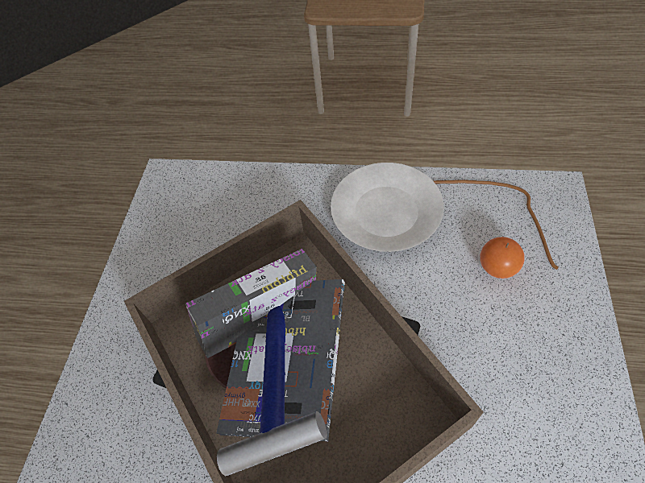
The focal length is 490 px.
From the lens, the book near (302, 365) is about sixty-two centimetres away.
Comparing how far the spot at pixel (601, 263) and the spot at pixel (455, 154) are from the camera, the farther is the spot at pixel (455, 154).
Taking depth into account, the spot at pixel (401, 394) and the hammer near (272, 412) are twenty-two centimetres apart.
Depth-wise, of the spot at pixel (127, 366) and the box near (247, 301), the nearer is the box near (247, 301).
The camera's distance to the spot at pixel (196, 289) comes out to seventy-six centimetres.
